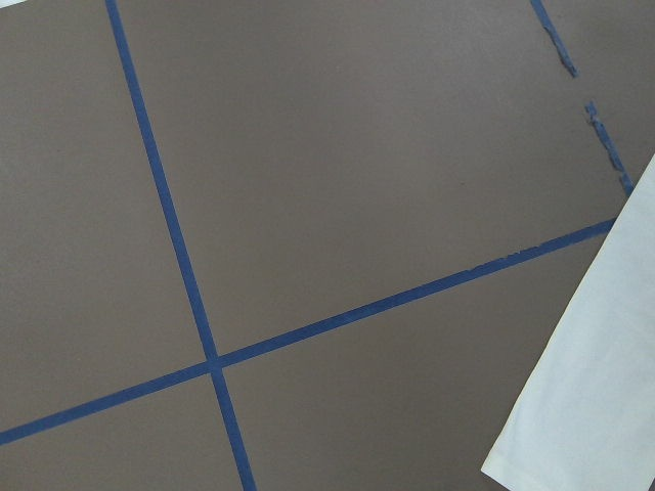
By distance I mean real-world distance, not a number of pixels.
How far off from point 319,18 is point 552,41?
0.228 m

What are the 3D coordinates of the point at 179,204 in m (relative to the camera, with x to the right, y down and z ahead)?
(-0.133, -0.040, 0.429)

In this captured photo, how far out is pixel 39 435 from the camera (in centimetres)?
38.7

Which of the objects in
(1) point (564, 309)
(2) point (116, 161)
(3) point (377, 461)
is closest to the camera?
(3) point (377, 461)

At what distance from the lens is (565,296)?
1.352 ft

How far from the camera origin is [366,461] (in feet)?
1.260

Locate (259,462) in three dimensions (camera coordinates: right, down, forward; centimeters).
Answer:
(-5.5, 17.3, 38.4)

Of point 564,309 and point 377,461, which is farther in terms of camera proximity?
point 564,309

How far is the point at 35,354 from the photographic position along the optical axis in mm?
400

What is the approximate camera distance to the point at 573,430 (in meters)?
0.388

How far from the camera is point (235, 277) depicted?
0.415 meters

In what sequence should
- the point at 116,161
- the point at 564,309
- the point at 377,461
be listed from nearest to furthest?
the point at 377,461 → the point at 564,309 → the point at 116,161

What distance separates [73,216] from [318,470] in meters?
0.305

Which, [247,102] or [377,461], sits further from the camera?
[247,102]

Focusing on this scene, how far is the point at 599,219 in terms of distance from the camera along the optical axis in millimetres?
426

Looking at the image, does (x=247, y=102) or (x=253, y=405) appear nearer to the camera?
(x=253, y=405)

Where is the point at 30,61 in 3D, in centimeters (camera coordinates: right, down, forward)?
(-28.7, -18.0, 45.7)

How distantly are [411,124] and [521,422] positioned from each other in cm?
27.7

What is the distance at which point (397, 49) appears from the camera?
18.15 inches

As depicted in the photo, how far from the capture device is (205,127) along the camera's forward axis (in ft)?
1.456

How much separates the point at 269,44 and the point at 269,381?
31.5 centimetres

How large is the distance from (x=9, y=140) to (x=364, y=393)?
15.60 inches

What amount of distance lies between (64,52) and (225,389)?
35.7 centimetres
